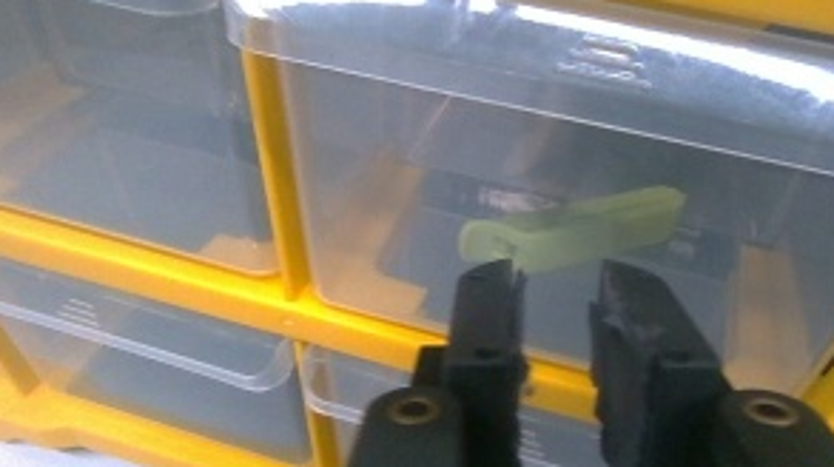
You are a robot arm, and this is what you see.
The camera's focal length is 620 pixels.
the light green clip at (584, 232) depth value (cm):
10
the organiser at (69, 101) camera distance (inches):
5
